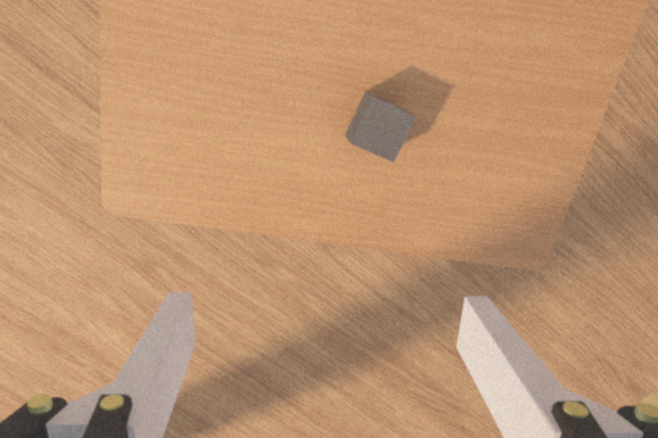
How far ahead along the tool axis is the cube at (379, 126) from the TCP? about 19.4 centimeters
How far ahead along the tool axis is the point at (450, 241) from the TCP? about 22.9 centimeters
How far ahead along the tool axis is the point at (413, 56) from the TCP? about 22.7 centimeters
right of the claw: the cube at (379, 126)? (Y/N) Y
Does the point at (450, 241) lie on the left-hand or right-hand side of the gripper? right
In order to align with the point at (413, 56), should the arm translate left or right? right
